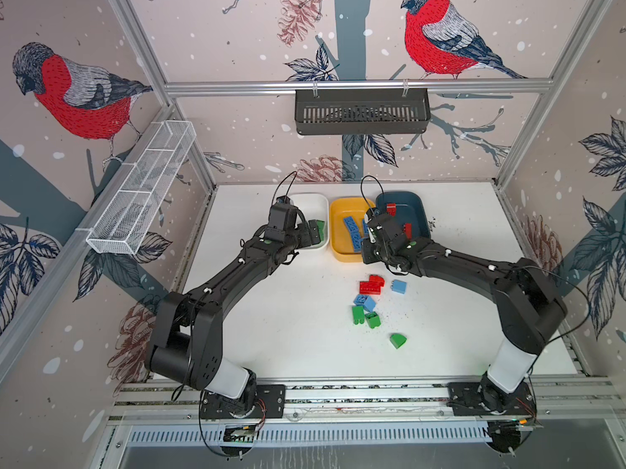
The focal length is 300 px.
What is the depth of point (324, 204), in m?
1.101
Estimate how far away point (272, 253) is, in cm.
62.3
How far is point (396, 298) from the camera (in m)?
0.936
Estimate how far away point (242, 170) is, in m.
1.233
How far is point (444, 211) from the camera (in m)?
1.129
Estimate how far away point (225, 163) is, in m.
1.202
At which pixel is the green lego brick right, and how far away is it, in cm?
(398, 340), 82.1 cm
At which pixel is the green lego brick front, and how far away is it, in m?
(358, 313), 0.869 m
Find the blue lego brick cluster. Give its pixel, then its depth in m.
(366, 301), 0.876 m
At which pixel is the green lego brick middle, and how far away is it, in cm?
(373, 320), 85.8 cm
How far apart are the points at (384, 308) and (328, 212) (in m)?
0.361
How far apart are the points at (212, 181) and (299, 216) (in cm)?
69.5
